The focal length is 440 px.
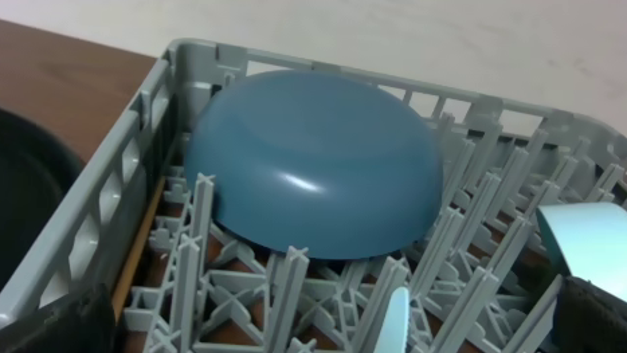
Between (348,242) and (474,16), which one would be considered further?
(474,16)

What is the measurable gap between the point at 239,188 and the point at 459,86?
425 millimetres

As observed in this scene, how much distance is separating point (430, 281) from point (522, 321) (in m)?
0.08

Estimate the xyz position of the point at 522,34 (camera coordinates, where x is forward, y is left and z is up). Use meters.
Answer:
(0.544, -0.272, 0.185)

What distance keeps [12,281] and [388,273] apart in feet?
0.55

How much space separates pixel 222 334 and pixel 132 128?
139mm

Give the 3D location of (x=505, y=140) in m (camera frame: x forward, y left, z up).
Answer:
(0.485, -0.219, 0.041)

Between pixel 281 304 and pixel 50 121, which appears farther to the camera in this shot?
pixel 50 121

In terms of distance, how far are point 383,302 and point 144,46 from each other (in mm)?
514

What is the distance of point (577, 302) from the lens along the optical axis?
77 millimetres

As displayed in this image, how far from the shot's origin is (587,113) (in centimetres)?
58.9

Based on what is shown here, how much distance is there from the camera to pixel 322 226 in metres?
0.26

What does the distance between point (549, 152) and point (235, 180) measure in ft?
1.33

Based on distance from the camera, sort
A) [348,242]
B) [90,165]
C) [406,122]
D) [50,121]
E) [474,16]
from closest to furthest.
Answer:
[90,165], [348,242], [406,122], [50,121], [474,16]

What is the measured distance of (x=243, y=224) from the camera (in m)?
0.27

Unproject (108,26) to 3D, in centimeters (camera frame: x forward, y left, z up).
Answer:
(59.1, 27.7, 20.4)

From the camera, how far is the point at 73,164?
36.6 centimetres

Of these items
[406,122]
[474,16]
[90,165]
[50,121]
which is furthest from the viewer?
[474,16]

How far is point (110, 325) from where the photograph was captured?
0.09 m

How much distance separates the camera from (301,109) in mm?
317

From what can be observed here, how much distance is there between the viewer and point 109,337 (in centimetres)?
8.7

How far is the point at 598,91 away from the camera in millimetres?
573

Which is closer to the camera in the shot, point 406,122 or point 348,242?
point 348,242
